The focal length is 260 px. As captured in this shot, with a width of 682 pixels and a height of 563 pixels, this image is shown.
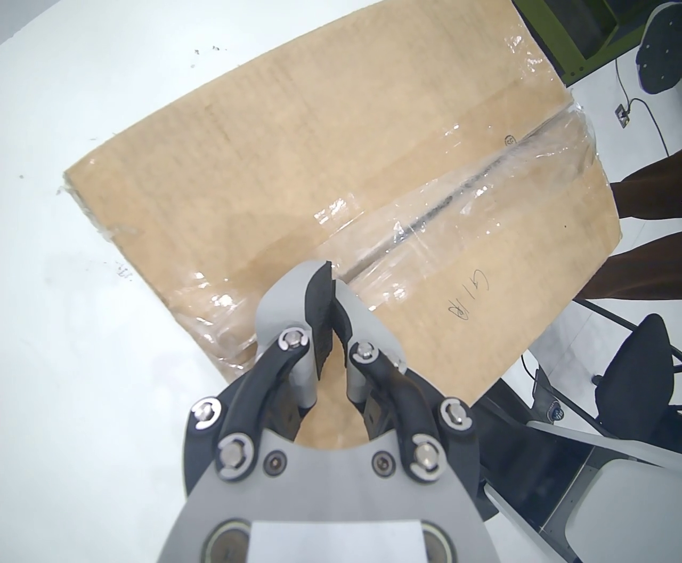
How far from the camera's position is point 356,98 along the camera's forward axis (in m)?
0.141

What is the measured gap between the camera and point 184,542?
0.046 metres

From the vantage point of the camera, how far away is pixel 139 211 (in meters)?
0.122

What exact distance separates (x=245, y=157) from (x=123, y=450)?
0.328 metres

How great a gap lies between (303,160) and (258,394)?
12.1cm

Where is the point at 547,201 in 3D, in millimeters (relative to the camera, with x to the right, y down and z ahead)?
(155, -60, 174)

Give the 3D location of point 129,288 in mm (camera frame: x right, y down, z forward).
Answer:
(-211, 4, 256)

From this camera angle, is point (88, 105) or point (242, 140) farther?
point (88, 105)

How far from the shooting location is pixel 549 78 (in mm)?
167

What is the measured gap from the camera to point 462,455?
0.204 ft

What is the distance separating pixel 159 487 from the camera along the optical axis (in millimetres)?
265

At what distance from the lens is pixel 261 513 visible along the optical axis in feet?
0.167

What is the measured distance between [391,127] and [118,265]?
11.29 inches

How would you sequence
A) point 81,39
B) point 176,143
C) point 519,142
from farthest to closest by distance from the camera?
point 81,39, point 519,142, point 176,143

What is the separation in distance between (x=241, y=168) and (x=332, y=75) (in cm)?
7.5

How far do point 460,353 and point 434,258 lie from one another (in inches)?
2.55

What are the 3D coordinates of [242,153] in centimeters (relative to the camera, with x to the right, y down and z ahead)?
(-4.7, -6.9, 13.2)

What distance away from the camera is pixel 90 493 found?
0.809ft

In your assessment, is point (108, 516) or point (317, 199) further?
point (108, 516)

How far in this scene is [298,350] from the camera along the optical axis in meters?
0.086

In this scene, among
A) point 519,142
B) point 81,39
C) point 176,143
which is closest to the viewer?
point 176,143

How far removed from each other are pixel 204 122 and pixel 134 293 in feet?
0.699
